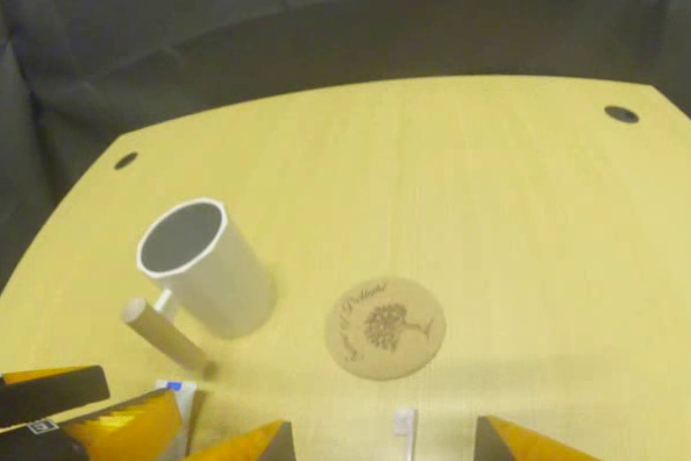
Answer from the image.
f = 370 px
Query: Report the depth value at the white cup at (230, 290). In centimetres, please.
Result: ~25.7 cm.
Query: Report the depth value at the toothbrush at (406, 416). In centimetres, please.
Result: ~23.8 cm.
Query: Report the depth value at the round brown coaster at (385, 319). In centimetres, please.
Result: ~29.2 cm.
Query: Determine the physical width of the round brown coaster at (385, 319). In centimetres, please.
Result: ~9.4 cm.
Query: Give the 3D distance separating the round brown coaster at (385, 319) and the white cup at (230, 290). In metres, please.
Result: ~0.122 m.
